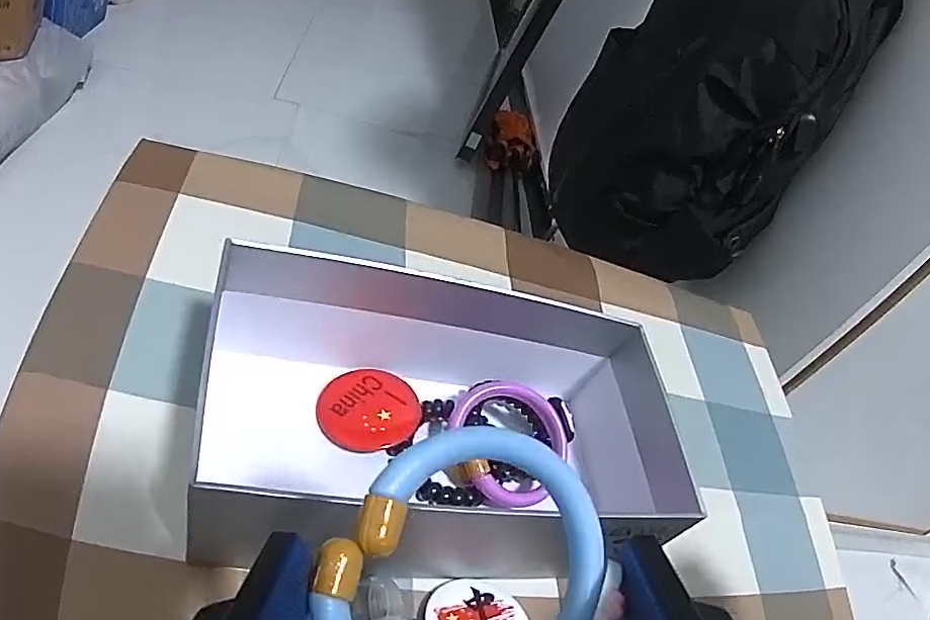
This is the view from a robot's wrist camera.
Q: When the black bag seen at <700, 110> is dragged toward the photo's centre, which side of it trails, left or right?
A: right
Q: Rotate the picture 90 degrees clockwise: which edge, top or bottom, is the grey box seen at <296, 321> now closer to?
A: top
